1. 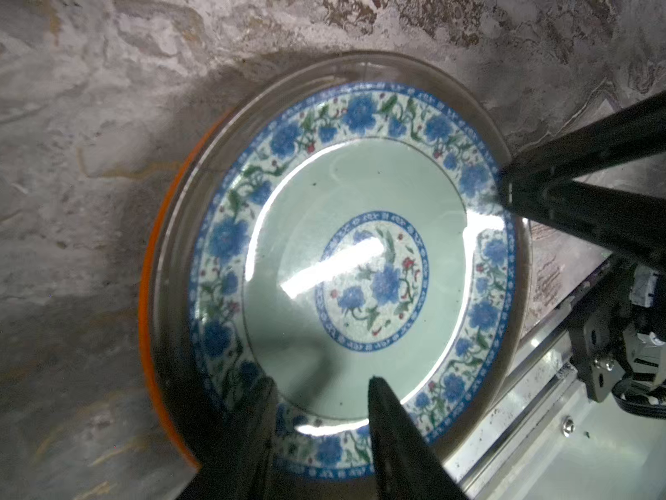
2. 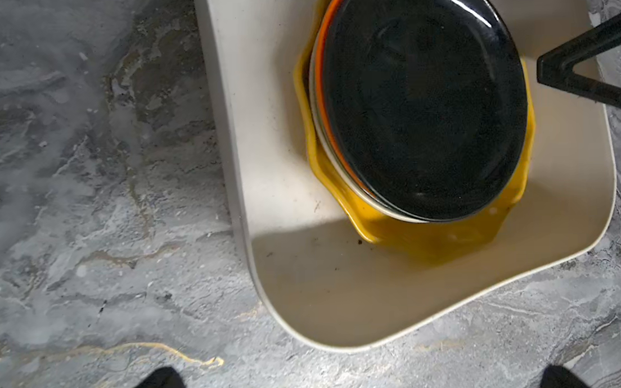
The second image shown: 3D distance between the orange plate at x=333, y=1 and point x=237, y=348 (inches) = 7.5
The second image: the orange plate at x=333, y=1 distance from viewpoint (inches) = 8.1
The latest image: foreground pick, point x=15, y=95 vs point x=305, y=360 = point x=15, y=95
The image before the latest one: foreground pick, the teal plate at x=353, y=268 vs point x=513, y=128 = teal plate at x=353, y=268
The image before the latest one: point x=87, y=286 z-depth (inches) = 3.4
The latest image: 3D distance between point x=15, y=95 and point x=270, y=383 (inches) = 7.5
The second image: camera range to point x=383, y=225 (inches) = 9.3
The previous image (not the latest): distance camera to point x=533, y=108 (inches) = 6.9
